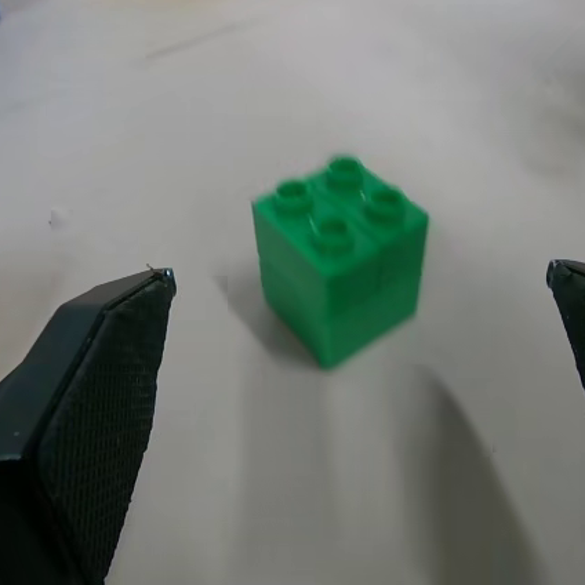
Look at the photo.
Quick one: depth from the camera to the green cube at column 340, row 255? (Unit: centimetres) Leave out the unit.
12
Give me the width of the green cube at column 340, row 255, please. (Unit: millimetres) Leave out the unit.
47
